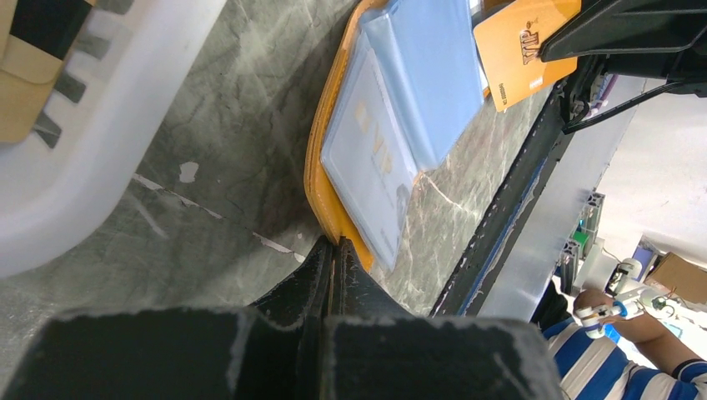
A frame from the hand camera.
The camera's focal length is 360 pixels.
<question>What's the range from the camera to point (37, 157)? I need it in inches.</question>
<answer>2.6 in.</answer>
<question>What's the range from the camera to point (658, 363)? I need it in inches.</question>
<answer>38.4 in.</answer>
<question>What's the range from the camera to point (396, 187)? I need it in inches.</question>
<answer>6.7 in.</answer>
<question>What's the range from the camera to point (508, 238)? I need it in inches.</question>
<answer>15.6 in.</answer>
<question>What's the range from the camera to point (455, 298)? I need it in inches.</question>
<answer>13.6 in.</answer>
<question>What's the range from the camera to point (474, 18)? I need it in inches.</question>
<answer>7.5 in.</answer>
